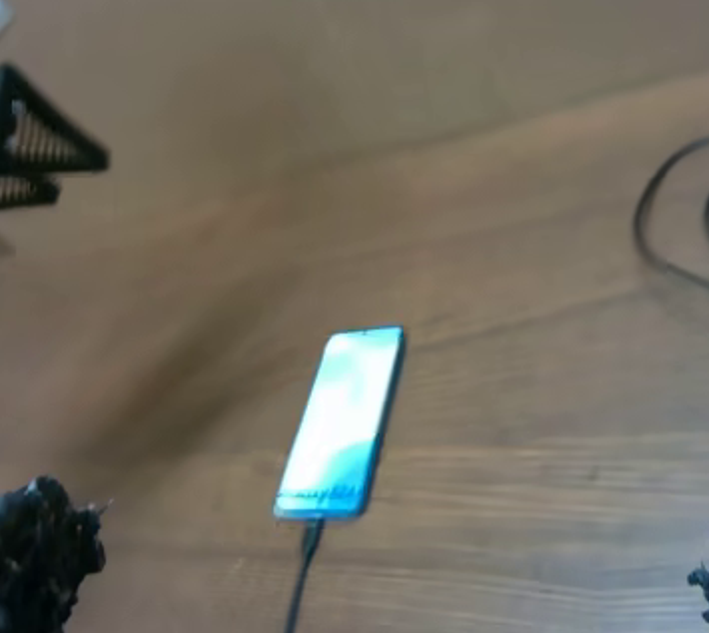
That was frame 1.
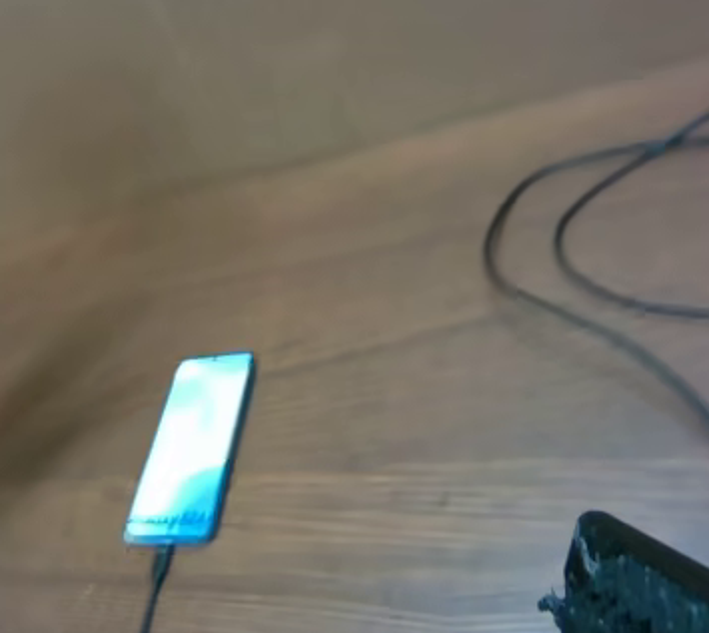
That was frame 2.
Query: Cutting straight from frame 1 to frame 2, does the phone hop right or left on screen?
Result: Left
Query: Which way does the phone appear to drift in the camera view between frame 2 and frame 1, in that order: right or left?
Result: Right
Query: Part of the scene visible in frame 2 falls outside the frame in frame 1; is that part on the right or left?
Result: Right
